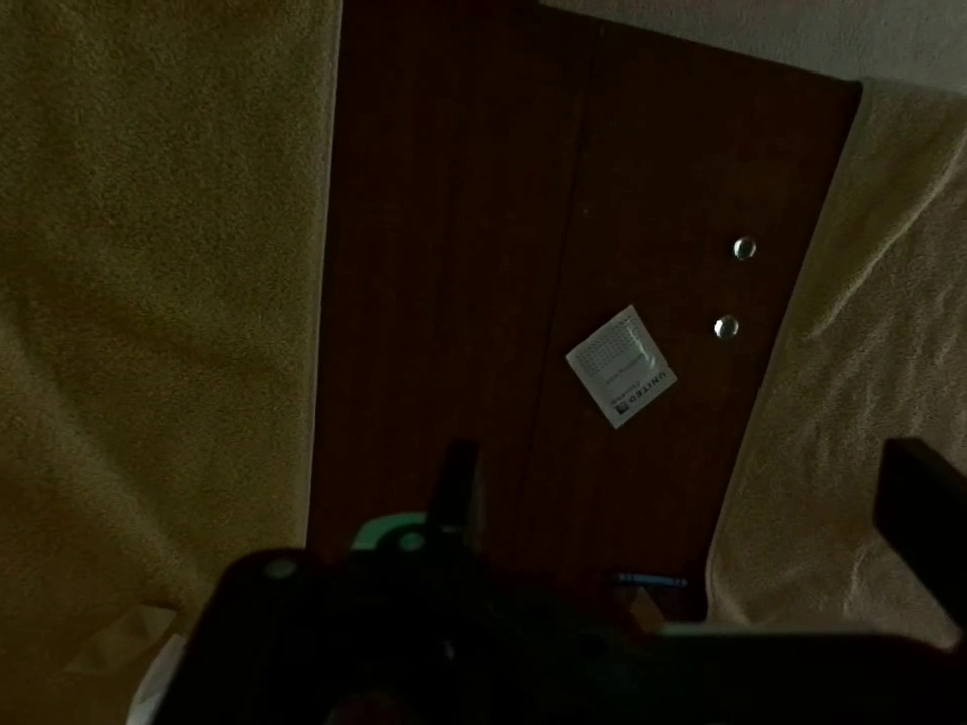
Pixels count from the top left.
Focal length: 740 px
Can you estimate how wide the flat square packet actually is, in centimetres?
6.3 cm

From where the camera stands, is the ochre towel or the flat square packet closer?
the ochre towel

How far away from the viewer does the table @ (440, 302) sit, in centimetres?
50.1 cm

